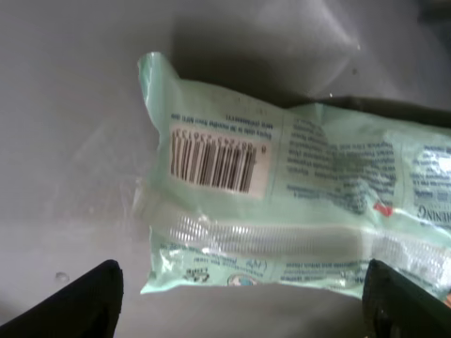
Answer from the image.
After rotating this photo by 360 degrees, is the barcode to the left or right of the pale green packet near (300, 192)?
Answer:
left
Swiping on a touchscreen showing this image from the barcode straight over to the pale green packet near (300, 192), would the swipe go right or left?
Answer:
right
